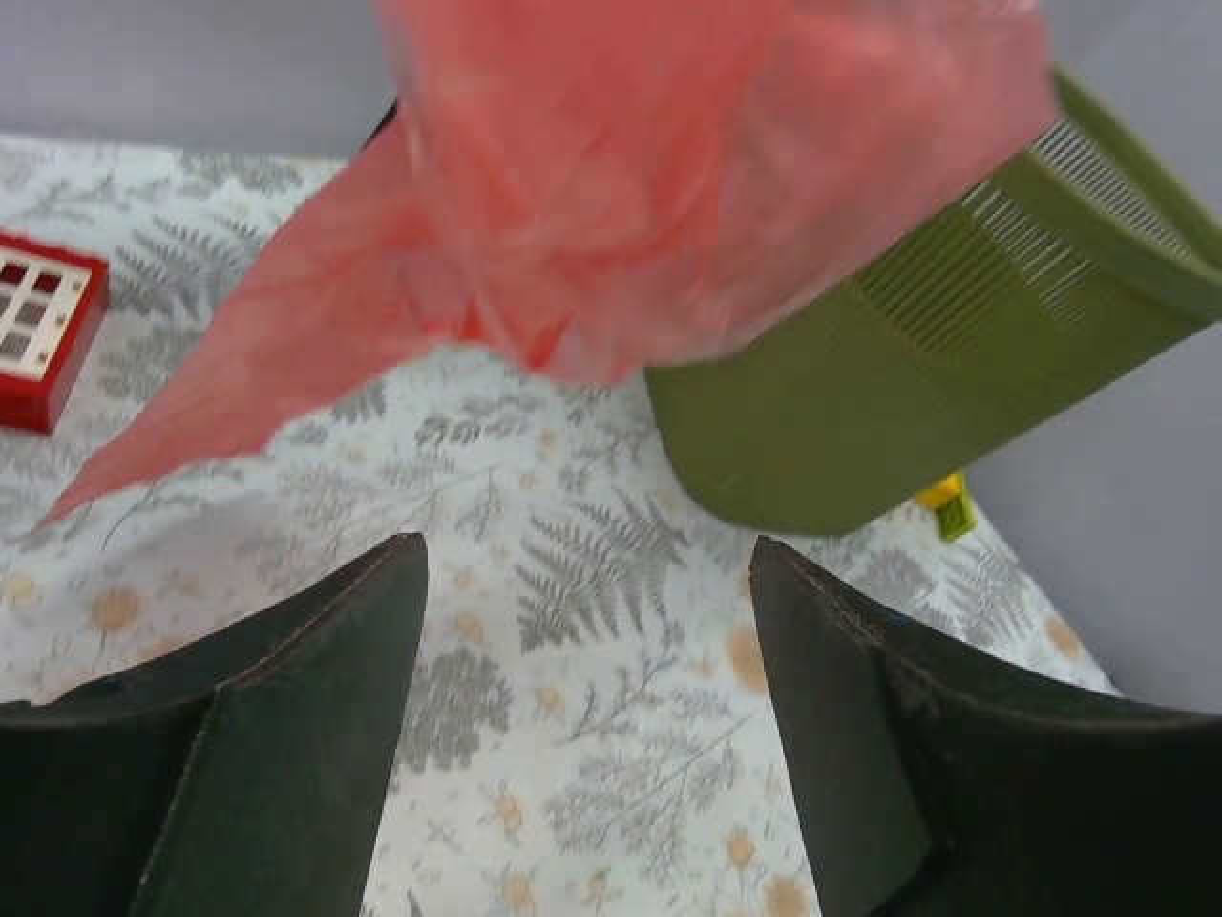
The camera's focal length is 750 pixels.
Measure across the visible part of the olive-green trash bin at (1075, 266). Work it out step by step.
Physical size ≈ 36.6 cm
Edges: (709, 507), (1167, 176)
Size in the image = √((1167 − 709)² + (507 − 176)²) = 565 px
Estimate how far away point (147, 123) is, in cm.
49.0
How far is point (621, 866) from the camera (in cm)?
37.1
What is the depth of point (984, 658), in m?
0.088
